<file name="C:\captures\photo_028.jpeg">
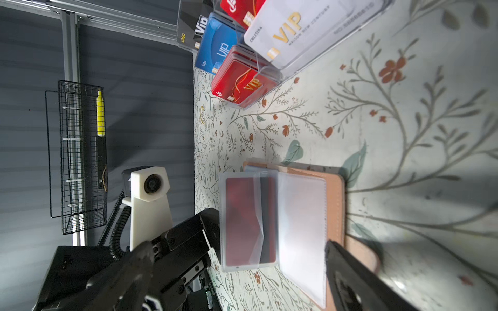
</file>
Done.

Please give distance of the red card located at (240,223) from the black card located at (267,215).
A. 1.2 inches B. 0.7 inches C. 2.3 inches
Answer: A.
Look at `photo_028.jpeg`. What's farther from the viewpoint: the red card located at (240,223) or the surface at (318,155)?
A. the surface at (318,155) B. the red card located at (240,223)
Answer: B.
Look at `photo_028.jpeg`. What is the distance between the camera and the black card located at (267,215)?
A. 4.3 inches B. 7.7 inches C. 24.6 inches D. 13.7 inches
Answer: B.
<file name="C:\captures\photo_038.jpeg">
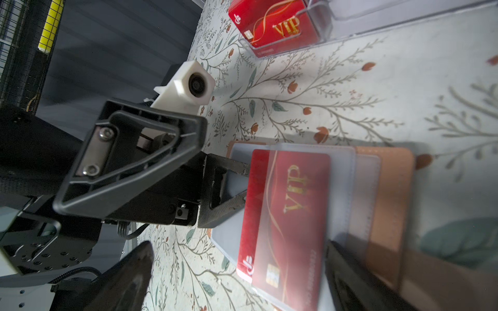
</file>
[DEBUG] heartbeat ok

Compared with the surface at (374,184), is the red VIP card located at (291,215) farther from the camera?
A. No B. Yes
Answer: B.
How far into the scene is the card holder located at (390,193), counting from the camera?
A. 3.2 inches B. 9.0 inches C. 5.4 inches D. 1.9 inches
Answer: A.
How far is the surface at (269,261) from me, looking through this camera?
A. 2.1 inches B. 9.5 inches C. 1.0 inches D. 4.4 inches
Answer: D.
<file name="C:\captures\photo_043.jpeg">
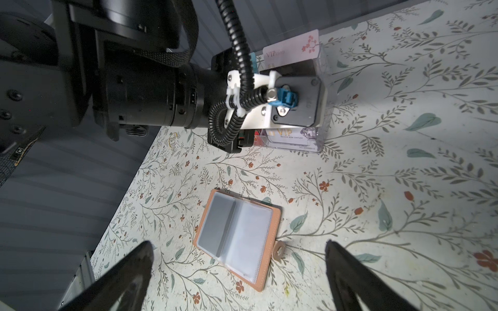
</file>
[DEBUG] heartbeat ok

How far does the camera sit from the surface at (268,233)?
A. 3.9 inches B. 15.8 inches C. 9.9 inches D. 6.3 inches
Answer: C.
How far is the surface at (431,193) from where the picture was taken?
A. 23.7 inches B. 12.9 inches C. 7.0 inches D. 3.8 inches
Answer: C.
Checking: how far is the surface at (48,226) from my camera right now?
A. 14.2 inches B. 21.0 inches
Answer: B.
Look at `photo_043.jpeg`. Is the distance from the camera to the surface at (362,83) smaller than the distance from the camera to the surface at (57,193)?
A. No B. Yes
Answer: B.
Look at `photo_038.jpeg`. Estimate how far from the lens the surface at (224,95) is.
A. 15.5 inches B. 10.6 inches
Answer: B.
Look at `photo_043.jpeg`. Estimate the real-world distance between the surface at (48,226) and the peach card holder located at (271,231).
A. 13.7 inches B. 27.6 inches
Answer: B.
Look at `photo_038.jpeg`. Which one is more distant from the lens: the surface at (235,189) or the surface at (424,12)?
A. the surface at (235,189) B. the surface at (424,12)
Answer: A.
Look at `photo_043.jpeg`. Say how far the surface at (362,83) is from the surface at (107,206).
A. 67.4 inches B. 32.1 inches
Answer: B.
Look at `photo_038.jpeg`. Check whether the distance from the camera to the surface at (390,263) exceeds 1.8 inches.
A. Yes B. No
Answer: A.
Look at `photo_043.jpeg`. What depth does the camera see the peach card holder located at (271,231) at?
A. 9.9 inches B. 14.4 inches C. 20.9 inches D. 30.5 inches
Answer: A.
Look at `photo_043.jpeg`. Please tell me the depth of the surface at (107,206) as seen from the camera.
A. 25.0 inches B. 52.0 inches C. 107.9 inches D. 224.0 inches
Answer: A.
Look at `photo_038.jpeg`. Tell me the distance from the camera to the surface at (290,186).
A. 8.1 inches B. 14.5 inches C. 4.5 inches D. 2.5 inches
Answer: C.
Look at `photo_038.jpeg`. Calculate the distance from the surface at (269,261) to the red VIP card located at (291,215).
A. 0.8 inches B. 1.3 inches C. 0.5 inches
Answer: B.
